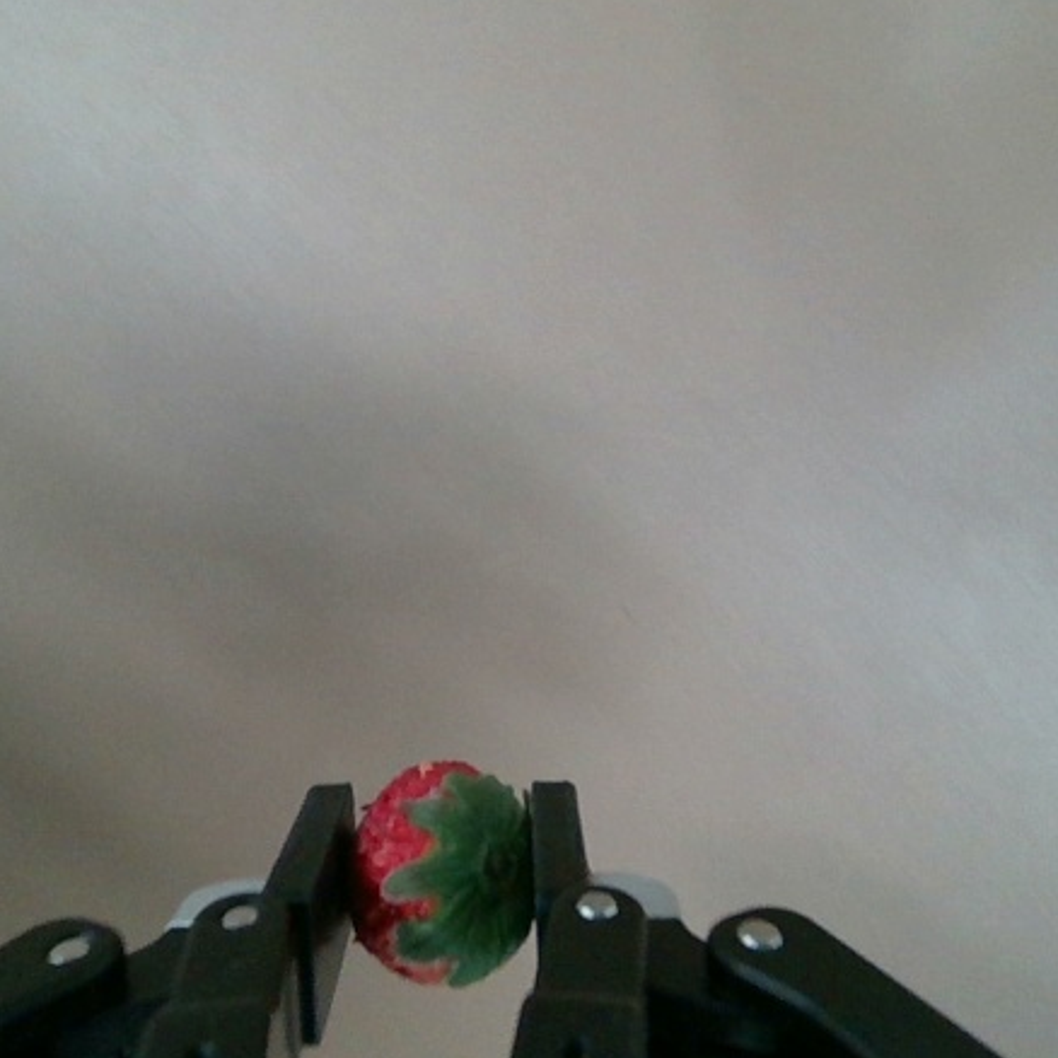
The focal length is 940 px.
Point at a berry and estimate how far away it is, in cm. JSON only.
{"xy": [443, 875], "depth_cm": 13.9}
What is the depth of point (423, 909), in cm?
13.8
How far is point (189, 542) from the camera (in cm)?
33.7
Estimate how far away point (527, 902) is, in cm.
14.5
